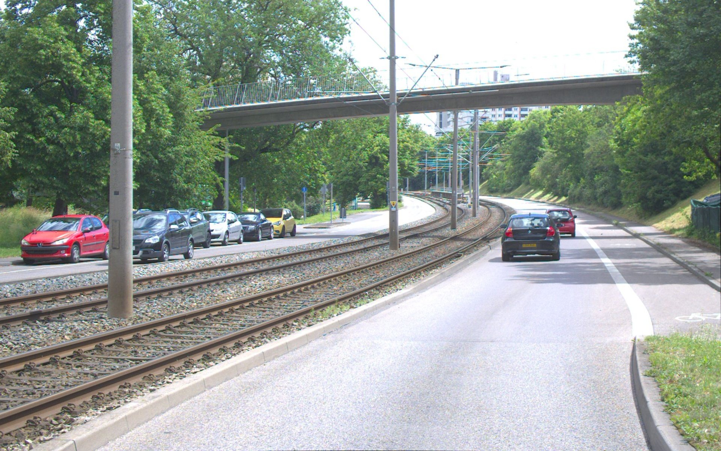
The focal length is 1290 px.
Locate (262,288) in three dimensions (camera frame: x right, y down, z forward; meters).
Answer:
(-1.97, 1.37, 26.47)

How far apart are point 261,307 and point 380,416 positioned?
490 inches

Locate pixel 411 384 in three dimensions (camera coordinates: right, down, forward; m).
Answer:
(0.46, 1.40, 11.16)

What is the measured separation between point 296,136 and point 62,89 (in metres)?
26.3

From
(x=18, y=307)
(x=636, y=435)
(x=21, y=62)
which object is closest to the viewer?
(x=636, y=435)

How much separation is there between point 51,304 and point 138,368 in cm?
855

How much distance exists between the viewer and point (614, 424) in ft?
29.7

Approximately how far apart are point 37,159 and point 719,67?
81.0 feet

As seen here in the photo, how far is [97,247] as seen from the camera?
38.7 m

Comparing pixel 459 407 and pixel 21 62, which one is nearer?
pixel 459 407

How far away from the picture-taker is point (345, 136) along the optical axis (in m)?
80.0

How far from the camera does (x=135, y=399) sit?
385 inches

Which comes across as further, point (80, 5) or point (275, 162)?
point (275, 162)

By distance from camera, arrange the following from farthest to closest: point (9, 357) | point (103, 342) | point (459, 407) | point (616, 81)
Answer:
point (616, 81) → point (103, 342) → point (9, 357) → point (459, 407)

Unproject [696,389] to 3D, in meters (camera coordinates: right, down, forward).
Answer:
(2.49, 1.23, 9.46)

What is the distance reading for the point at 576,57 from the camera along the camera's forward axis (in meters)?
62.9

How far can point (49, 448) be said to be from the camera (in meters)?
7.65

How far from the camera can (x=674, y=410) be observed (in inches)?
346

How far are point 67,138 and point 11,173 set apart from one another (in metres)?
2.31

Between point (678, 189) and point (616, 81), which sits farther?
point (678, 189)

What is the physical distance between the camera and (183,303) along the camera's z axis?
2190cm

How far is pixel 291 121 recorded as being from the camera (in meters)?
68.8

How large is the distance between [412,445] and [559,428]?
3.98 ft
